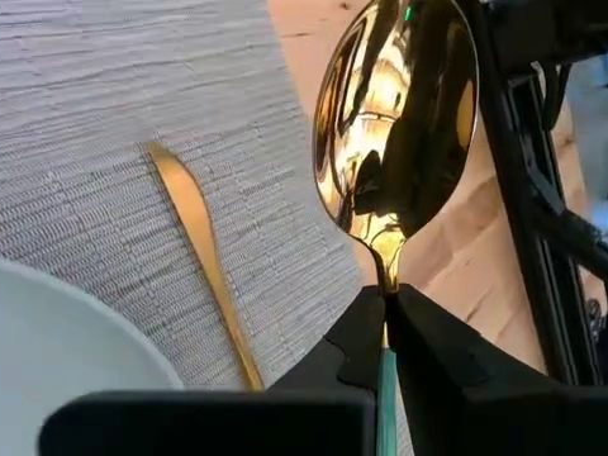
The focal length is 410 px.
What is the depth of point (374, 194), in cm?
10.4
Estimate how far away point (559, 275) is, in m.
0.399
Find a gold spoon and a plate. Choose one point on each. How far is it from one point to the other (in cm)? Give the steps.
Gold spoon: at (394, 113), depth ≈ 10.1 cm
Plate: at (39, 347), depth ≈ 13.0 cm
Gap across the image ≈ 12.9 cm
Depth gap = 13.0 − 10.1 = 2.9 cm
Total distance = √(gap across the image² + depth gap²) = √(12.9² + 2.9²) = 13.2 cm
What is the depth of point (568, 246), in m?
0.334
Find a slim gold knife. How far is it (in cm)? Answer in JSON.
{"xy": [181, 184], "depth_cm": 17.1}
